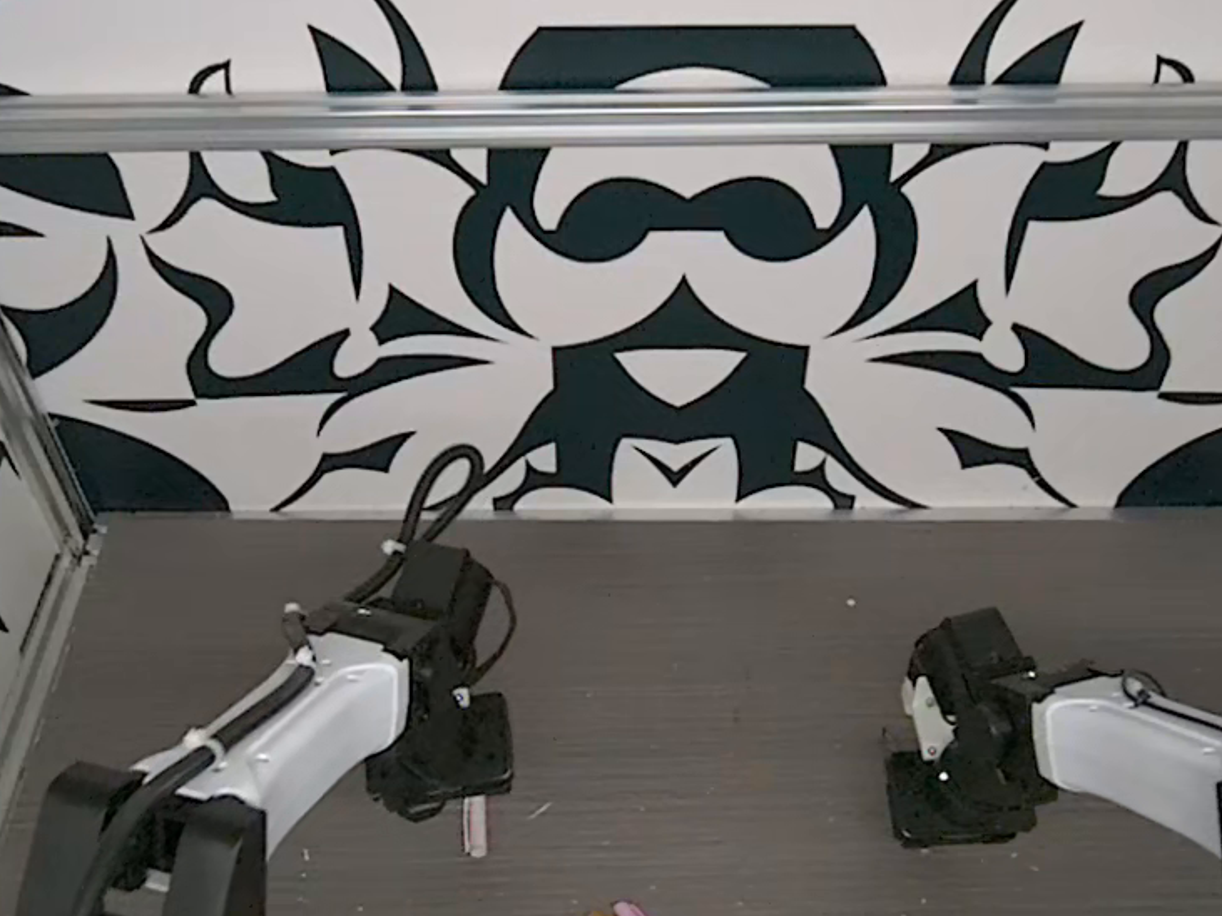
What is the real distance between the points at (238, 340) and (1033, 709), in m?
0.76
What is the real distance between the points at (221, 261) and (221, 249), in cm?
1.0
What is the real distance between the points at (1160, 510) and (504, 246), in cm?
69.7
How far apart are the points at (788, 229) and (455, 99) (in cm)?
28.7
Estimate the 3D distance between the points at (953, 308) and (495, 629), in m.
0.54
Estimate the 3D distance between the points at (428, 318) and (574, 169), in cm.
18.9
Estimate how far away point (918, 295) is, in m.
1.09
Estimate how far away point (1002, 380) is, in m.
1.17
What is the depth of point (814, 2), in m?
0.90
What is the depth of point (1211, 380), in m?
1.16
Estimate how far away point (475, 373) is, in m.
1.15
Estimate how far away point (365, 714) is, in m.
0.67
